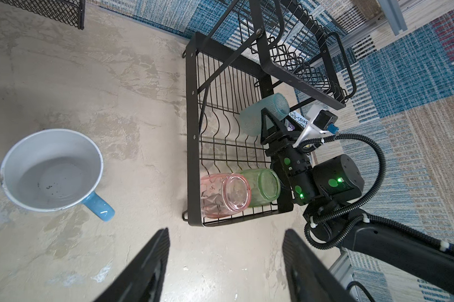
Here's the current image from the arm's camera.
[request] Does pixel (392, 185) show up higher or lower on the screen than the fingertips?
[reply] Pixel (392, 185) is higher in the shot.
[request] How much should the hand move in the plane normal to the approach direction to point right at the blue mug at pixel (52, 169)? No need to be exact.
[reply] Move 10 inches left and 3 inches down.
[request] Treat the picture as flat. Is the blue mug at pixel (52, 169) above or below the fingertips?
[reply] In the picture, the blue mug at pixel (52, 169) is above the fingertips.
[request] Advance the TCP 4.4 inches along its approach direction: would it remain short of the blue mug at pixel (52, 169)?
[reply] yes
